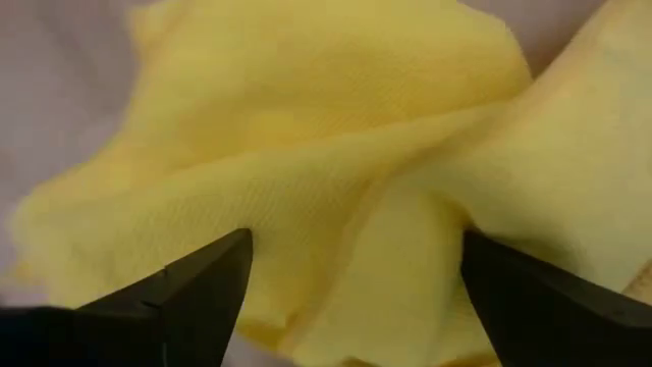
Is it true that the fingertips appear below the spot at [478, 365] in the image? No.
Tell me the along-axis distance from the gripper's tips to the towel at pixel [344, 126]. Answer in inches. 0.6in.
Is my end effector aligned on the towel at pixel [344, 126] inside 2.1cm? No.
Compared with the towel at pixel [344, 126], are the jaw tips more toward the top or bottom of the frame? Bottom.
